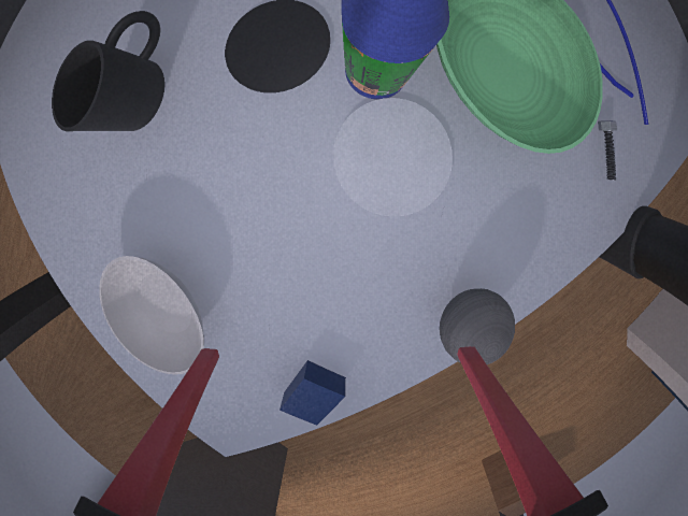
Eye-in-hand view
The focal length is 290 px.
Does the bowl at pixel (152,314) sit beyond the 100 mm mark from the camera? Yes
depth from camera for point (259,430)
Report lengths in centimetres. 32.3 cm
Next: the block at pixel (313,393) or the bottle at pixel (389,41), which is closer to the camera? The bottle
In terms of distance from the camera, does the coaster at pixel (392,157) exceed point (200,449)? No
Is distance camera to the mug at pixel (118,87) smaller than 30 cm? Yes
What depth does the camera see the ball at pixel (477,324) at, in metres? 0.192 m
